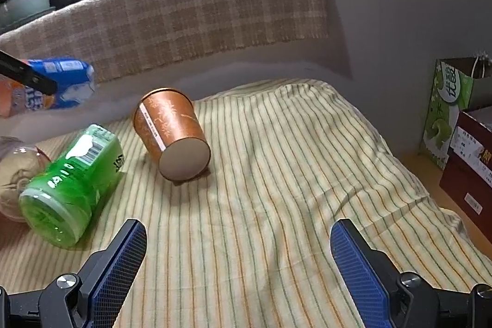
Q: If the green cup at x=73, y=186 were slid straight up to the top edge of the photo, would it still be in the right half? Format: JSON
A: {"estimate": "no"}
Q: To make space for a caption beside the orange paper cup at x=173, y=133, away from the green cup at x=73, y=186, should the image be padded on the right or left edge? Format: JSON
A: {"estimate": "right"}
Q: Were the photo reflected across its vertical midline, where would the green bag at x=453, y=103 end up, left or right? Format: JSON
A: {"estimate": "left"}
